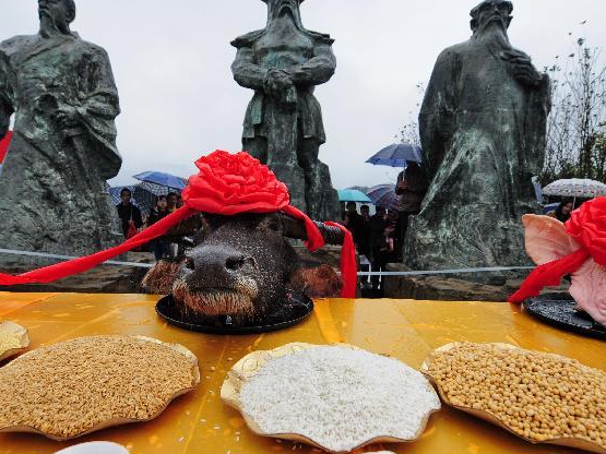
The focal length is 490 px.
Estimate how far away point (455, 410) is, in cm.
65.3
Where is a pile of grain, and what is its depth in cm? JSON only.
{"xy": [545, 395], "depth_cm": 63.1}
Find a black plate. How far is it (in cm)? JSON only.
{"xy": [590, 327], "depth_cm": 92.3}
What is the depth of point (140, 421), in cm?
60.0
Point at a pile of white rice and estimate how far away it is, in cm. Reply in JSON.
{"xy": [339, 396], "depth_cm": 63.2}
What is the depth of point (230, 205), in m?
0.944
